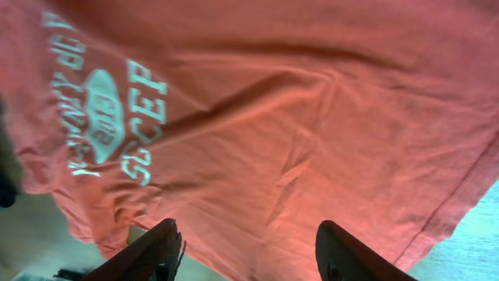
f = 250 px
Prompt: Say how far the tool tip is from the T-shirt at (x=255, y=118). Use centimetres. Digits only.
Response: 19

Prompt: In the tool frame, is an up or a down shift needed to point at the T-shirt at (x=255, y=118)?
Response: down

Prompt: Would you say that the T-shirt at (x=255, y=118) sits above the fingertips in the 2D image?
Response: yes

